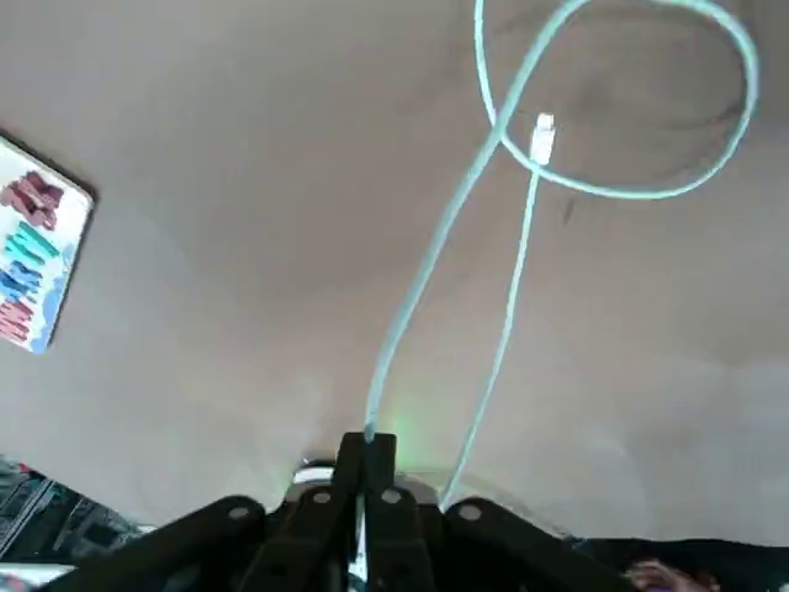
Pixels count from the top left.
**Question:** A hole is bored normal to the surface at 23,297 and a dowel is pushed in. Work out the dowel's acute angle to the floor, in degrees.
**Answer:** 85°

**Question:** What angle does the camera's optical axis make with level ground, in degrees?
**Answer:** 44°

